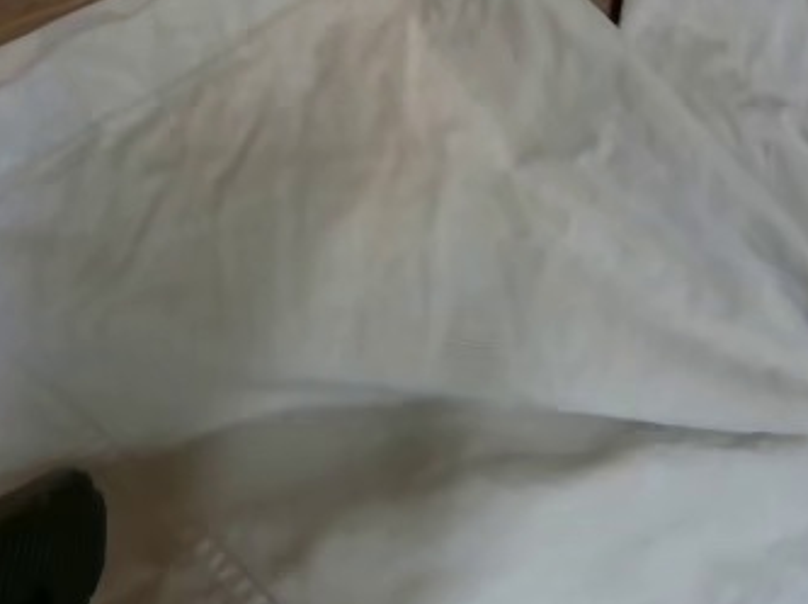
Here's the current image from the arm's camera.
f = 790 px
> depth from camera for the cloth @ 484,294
28.4 cm.
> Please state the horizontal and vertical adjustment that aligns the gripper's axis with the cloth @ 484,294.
0.1 cm to the right and 7.2 cm down.
